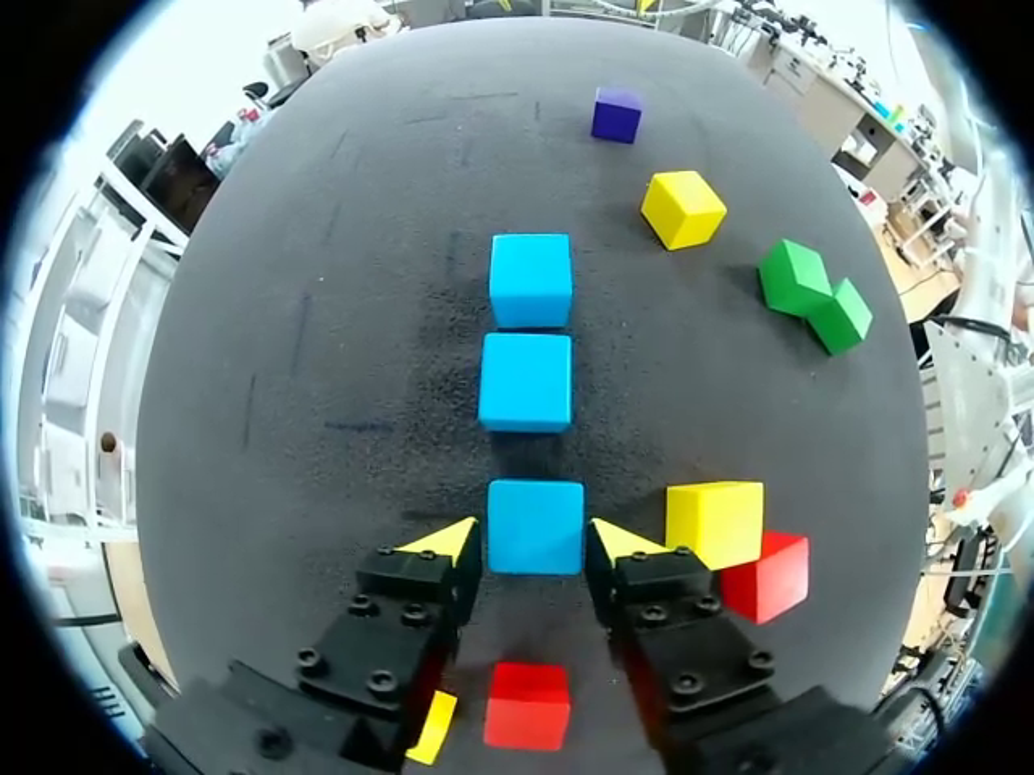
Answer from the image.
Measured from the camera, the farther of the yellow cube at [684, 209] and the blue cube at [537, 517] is the yellow cube.
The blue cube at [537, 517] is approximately 2.9 cm in width.
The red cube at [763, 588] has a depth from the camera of 9.4 cm.
